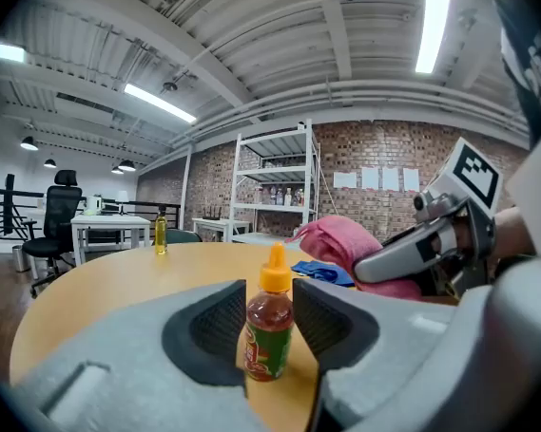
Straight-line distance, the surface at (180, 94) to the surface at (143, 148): 264 cm.
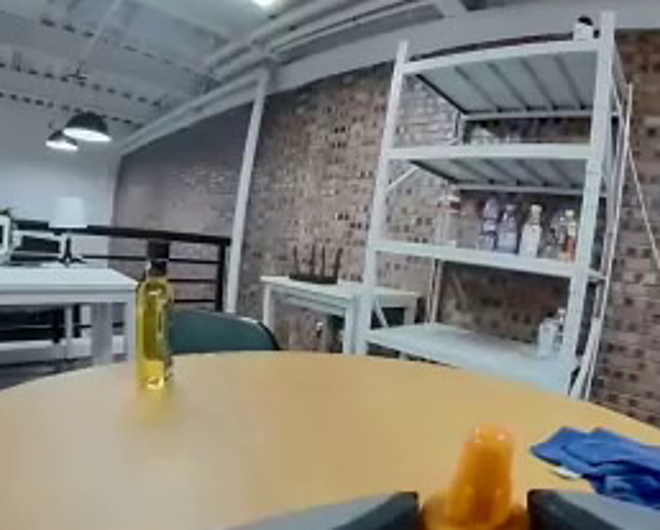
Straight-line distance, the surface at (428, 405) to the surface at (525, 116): 189 cm.
